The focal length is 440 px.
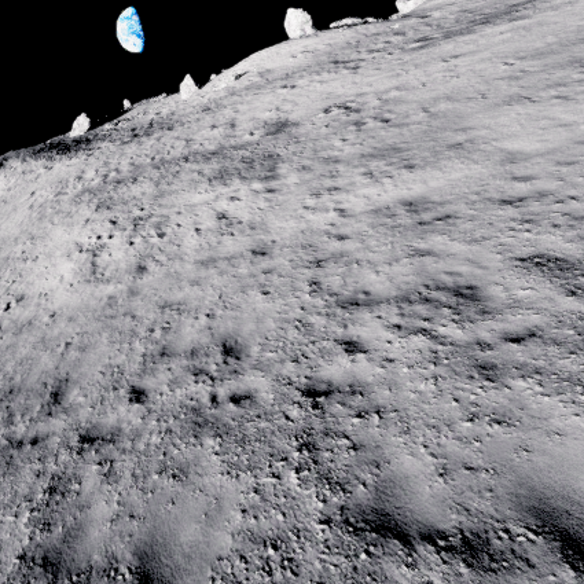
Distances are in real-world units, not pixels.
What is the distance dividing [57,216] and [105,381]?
780 inches

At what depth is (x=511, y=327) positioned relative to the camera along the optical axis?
6.43 m

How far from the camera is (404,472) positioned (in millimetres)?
5123

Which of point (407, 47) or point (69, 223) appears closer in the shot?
point (69, 223)

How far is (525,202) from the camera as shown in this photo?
8.98 m

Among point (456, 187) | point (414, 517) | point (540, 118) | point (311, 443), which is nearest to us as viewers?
point (414, 517)

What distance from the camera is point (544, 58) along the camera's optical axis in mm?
15343

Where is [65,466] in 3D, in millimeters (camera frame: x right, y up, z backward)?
(-3693, -2783, -7238)

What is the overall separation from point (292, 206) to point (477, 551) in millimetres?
10645

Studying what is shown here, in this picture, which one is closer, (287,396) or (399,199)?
(287,396)

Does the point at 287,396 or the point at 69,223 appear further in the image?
the point at 69,223

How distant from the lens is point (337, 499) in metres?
5.12

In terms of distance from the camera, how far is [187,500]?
5794 millimetres

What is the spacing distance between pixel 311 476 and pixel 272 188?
1158cm

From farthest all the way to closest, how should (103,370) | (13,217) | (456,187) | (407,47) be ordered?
(13,217), (407,47), (456,187), (103,370)

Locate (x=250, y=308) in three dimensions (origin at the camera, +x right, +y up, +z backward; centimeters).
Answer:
(-91, -31, -950)

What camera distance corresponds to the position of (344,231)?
11000 millimetres

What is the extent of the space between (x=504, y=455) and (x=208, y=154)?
2168 cm

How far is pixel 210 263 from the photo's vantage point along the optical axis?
12.5 m

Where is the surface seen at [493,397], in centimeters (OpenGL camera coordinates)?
(233, -119, -555)

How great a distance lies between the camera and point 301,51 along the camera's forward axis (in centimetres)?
3811

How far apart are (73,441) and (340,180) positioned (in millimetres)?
10081

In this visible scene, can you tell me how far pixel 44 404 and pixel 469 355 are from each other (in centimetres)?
824
